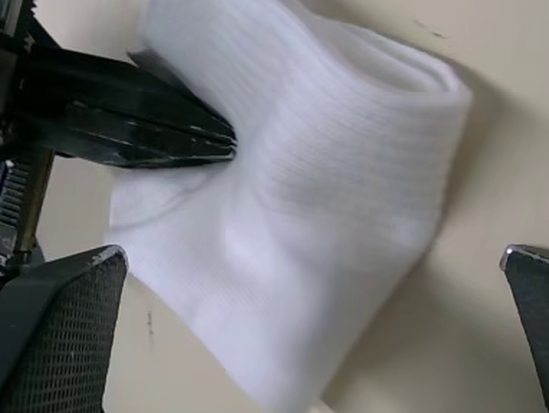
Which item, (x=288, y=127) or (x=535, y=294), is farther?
(x=288, y=127)

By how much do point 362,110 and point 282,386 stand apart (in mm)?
61

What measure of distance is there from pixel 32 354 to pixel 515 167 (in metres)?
0.09

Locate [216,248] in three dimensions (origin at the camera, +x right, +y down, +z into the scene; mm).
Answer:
(-15, 11, 149)

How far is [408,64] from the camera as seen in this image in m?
0.12

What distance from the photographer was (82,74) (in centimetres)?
17.5

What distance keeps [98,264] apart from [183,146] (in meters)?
0.08

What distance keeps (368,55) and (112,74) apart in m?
0.09

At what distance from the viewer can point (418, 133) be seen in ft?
0.35

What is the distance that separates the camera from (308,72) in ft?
0.38

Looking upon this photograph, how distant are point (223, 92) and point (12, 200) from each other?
3.77 inches

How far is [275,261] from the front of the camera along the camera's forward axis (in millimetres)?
125

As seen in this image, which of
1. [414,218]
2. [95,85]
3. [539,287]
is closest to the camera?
[539,287]

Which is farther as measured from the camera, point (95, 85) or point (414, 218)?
point (95, 85)

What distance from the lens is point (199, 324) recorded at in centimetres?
14.7

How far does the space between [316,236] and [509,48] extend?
5.2 cm

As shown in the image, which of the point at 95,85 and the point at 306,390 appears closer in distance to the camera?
the point at 306,390

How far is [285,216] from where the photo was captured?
0.401 feet

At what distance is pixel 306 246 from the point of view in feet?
0.39

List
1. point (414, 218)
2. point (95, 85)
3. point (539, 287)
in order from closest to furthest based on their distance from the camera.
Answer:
1. point (539, 287)
2. point (414, 218)
3. point (95, 85)

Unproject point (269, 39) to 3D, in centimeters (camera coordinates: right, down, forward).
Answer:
(-0.1, -3.9, 13.0)

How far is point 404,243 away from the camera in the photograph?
0.375ft

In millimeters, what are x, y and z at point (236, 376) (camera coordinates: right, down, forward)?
(-9, 39, 130)
